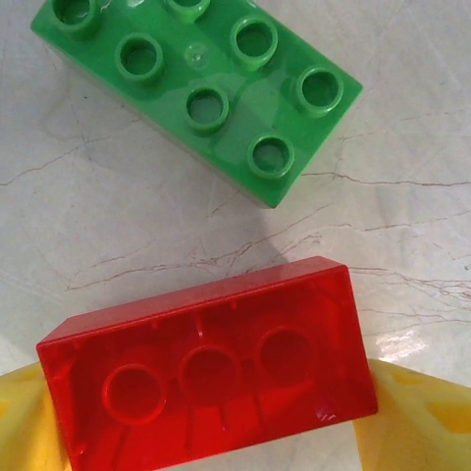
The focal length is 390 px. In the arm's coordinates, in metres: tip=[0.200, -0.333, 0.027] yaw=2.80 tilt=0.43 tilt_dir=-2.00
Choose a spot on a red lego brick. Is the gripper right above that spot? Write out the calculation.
Red lego brick: pixel (212, 377)
Where the gripper would land: (218, 382)
Gap right in the image ≈ -0.002 m
Gap up in the image ≈ 0.007 m
Image right, in the arm's axes = (cos(yaw), sin(yaw)) = (cos(2.80), sin(2.80)) = (-0.942, 0.335)
Image up, in the arm's axes = (-sin(yaw), cos(yaw)) = (-0.335, -0.942)
Move = gap right × image right + gap up × image up = -0.002 × (-0.942, 0.335) + 0.007 × (-0.335, -0.942) = (0.000, -0.007) m
New position = tip + move = (0.200, -0.333) + (0.000, -0.007) = (0.200, -0.340) m
Length of the move = √(0.000² + (-0.007)²) = 0.007 m
Lined up (within 0.02 m)? 0.007 < 0.02, so yes
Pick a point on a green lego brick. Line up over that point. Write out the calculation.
Green lego brick: pixel (202, 88)
Where the gripper would land: (218, 382)
Gap right in the image ≈ -0.003 m
Gap up in the image ≈ 0.065 m
Image right, in the arm's axes = (cos(yaw), sin(yaw)) = (cos(2.80), sin(2.80)) = (-0.942, 0.335)
Image up, in the arm's axes = (-sin(yaw), cos(yaw)) = (-0.335, -0.942)
Move = gap right × image right + gap up × image up = -0.003 × (-0.942, 0.335) + 0.065 × (-0.335, -0.942) = (-0.019, -0.062) m
New position = tip + move = (0.200, -0.333) + (-0.019, -0.062) = (0.181, -0.395) m
Length of the move = √((-0.019)² + (-0.062)²) = 0.065 m
Already lined up (within 0.02 m)? 0.065 ≥ 0.02, so no
